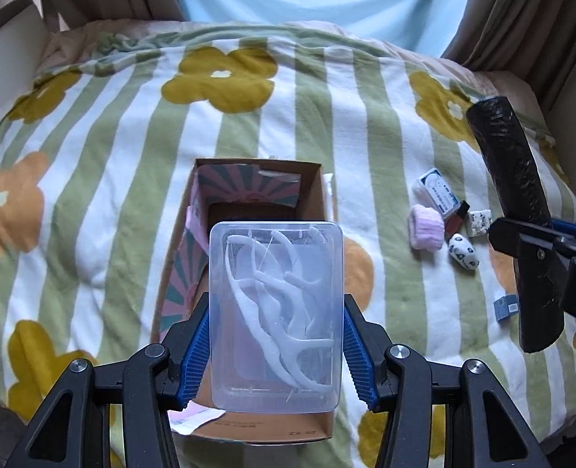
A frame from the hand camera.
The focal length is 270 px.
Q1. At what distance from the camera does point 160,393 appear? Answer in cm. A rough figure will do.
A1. roughly 6 cm

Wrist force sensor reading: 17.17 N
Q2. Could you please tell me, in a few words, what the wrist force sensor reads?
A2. 17.17 N

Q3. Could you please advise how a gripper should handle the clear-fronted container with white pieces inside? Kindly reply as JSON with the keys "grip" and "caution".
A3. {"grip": "Hold it by its two opposite sides with gentle, even pressure", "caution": "Avoid squeezing hard or tipping it, so that it does not crack or spill its contents"}

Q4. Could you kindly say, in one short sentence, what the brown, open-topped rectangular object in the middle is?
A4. It is an open box.

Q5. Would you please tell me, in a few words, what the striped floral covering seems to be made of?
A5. Fabric, it seems

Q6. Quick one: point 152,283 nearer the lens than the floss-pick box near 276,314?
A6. no

